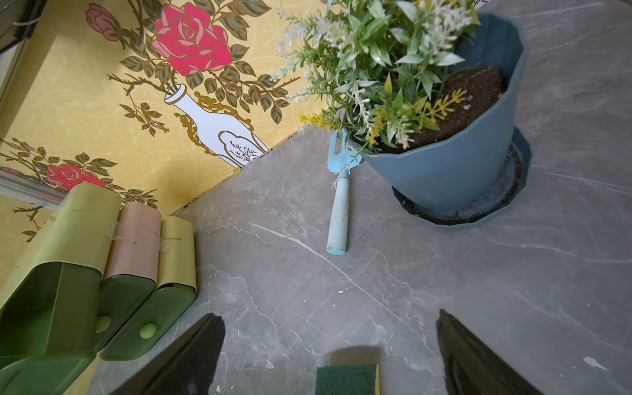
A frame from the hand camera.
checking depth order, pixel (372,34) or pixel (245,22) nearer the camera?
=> pixel (372,34)
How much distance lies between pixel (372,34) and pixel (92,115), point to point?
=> about 65.0 cm
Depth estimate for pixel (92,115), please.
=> about 49.0 cm
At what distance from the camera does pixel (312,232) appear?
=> about 35.2 cm
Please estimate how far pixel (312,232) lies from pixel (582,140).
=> about 31.5 cm
